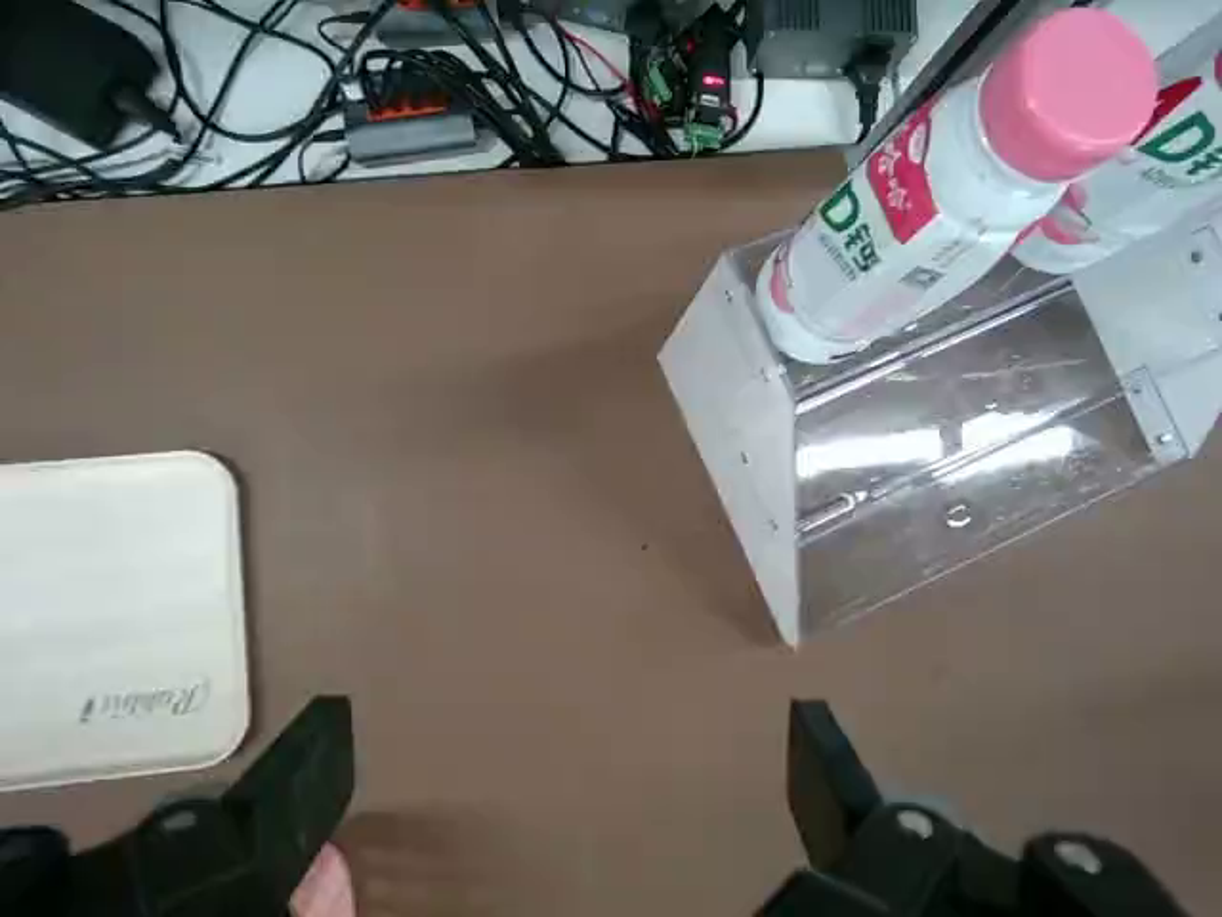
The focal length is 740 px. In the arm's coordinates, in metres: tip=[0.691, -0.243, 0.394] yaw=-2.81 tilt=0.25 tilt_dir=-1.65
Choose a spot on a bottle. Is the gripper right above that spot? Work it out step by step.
Bottle: at (982, 161)
Where the gripper would land: (557, 593)
Offset right in the picture ≈ 0.116 m
Offset up in the picture ≈ 0.142 m
Picture right, in the arm's axes = (cos(yaw), sin(yaw)) = (cos(-2.81), sin(-2.81)) = (-0.946, -0.326)
Picture up, in the arm's axes = (-sin(yaw), cos(yaw)) = (0.326, -0.946)
Move = offset right · picture right + offset up · picture up = 0.116 · (-0.946, -0.326) + 0.142 · (0.326, -0.946) = (-0.063, -0.172) m
New position = tip + move = (0.691, -0.243) + (-0.063, -0.172) = (0.628, -0.415) m
Length of the move = √((-0.063)² + (-0.172)²) = 0.183 m
Lined up (within 0.02 m)? 0.183 ≥ 0.02, so no
